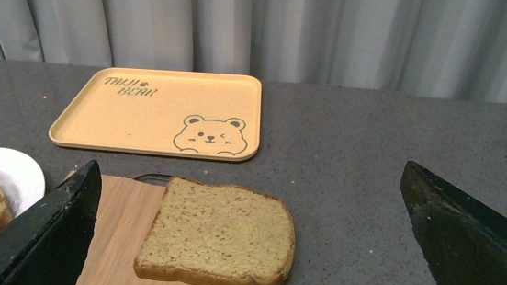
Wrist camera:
> To turn away from the plate @ (12, 168), should the wrist camera pan left or right?
right
> If you read the photo like a line of English text, does the plate @ (12, 168) come before or after the middle?
before
> If the goal is to get the cutting board @ (130, 202) nearer the photo's vertical midline, should I tap its left or right side?
left
